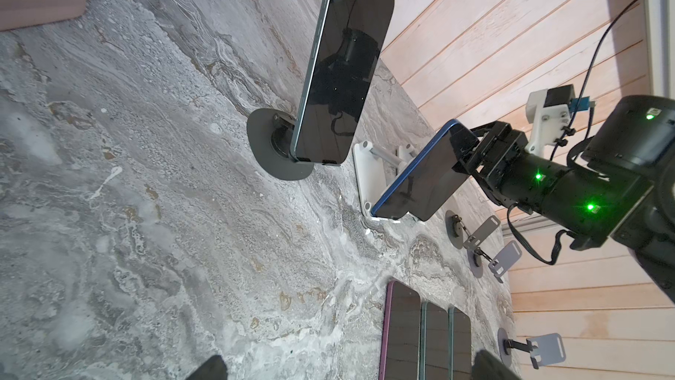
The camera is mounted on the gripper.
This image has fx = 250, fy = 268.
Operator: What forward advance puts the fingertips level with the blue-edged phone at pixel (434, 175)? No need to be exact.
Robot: 26 centimetres.
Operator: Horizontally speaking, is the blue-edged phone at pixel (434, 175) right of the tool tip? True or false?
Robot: True.
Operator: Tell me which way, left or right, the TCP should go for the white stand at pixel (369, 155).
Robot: Right.
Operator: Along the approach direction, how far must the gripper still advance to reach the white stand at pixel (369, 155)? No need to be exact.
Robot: 33 centimetres.
